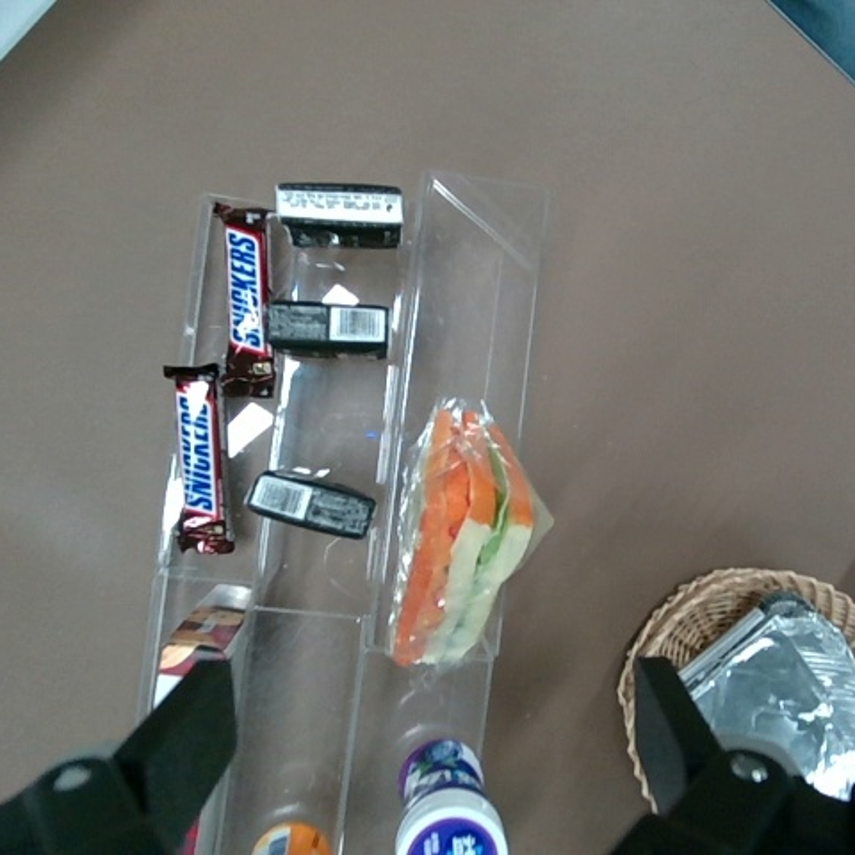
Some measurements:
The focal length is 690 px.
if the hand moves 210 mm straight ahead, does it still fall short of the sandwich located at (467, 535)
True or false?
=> False
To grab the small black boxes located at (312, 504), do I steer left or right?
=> left
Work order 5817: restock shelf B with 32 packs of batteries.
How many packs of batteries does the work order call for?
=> 32 packs
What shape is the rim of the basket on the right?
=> The rim of the basket is round.
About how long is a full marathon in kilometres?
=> About 42 kilometres
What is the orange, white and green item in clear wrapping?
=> A wrapped sandwich
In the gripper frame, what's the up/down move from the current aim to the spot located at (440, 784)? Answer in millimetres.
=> 155 down
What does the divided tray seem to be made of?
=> It seems to be made of clear plastic.
